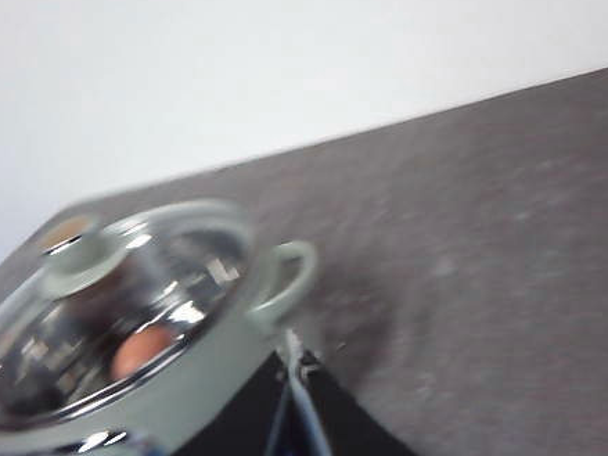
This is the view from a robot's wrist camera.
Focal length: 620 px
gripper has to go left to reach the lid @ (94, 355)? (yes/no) yes
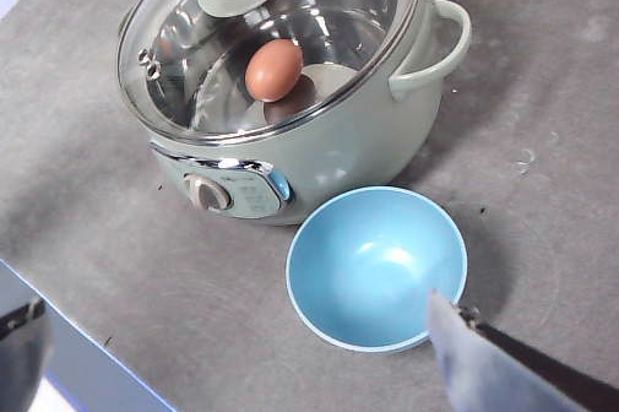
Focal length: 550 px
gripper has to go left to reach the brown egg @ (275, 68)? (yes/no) no
